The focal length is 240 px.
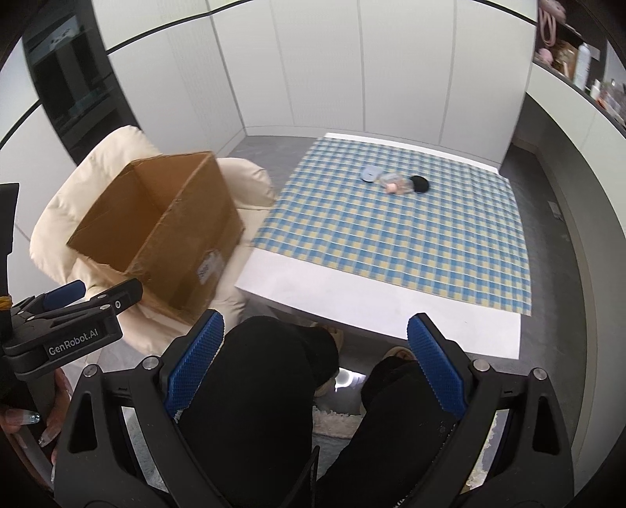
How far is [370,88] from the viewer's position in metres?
1.08

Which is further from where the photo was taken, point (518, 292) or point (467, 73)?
point (467, 73)

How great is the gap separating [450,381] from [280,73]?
5.116 feet

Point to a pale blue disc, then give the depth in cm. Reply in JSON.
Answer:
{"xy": [371, 173], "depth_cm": 54.4}

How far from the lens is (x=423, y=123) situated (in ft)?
3.74

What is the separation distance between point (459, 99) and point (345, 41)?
2.188ft

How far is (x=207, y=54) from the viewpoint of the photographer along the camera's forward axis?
100.4 cm

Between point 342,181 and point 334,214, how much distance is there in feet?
0.35

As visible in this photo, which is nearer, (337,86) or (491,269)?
(491,269)

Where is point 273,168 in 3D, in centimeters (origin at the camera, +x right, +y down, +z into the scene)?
(-24.1, -46.0, 135.5)

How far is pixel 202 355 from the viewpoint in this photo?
0.287 feet

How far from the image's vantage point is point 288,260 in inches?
17.53

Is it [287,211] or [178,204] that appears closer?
[178,204]

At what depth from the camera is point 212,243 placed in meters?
0.44

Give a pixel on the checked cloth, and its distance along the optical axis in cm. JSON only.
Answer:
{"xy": [391, 242], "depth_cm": 44.0}

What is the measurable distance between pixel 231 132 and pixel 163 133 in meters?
0.58

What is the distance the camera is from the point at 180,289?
360mm

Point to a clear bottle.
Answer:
[395, 184]

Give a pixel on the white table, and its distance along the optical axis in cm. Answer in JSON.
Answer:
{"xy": [352, 309], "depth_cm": 37.9}

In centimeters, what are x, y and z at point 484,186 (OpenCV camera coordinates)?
(44.3, -15.7, 49.9)

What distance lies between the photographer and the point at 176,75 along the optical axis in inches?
34.83
